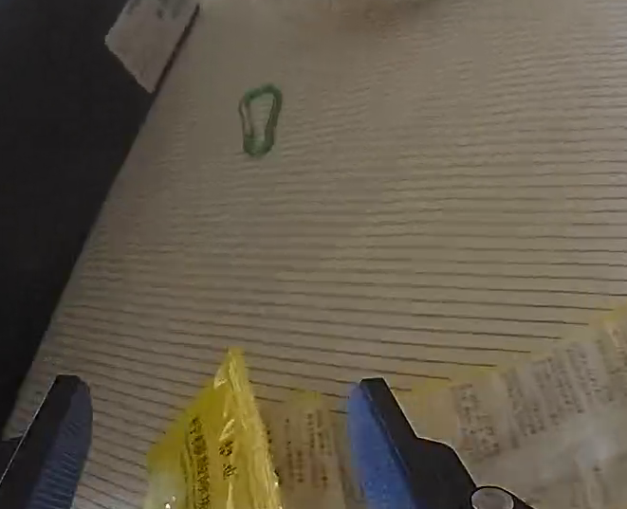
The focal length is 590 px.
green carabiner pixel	<261, 120>
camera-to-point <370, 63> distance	264 mm.
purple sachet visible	False.
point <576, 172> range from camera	190 mm.
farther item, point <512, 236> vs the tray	Not found.
